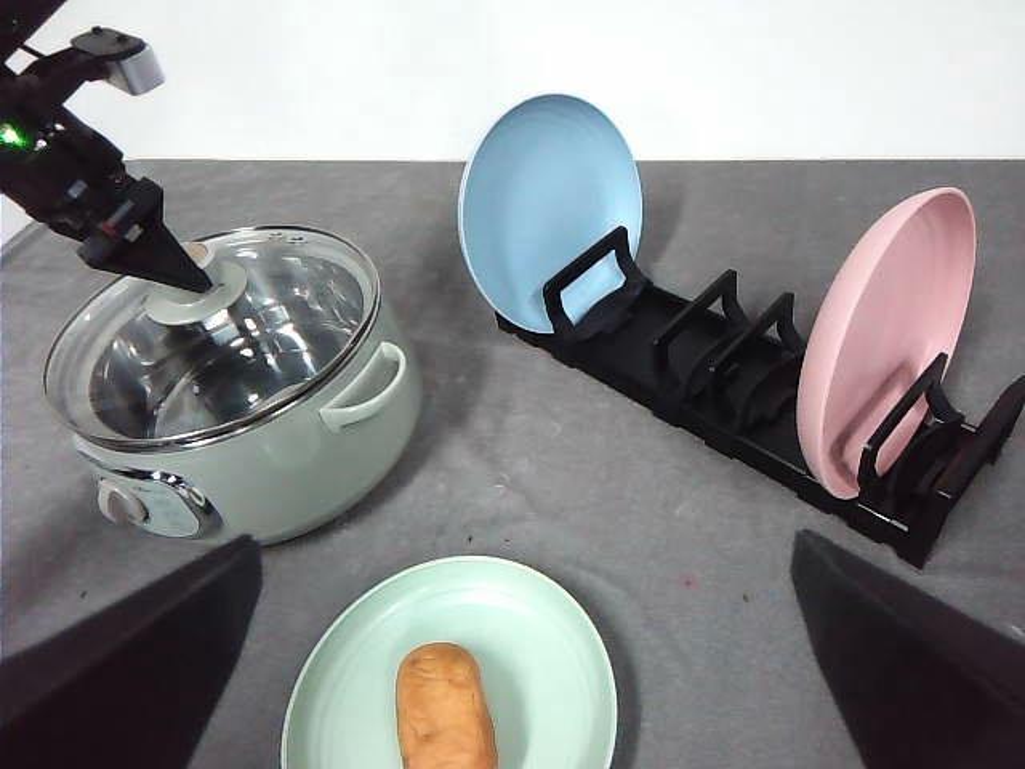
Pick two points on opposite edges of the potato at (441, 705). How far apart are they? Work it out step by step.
Physical size: about 5.1 cm
Edges: (396, 705), (486, 705)
Apparent size = 486 - 396 = 90 px
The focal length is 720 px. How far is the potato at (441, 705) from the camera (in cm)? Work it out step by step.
Distance = focal length * physical size / apparent size = 720 * 5.1 / 90 = 40.8 cm
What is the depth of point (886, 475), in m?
0.494
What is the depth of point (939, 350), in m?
0.523
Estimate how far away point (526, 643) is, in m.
0.469
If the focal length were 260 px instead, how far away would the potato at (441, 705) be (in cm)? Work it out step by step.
Distance = focal length * physical size / apparent size = 260 * 5.1 / 90 = 14.7 cm
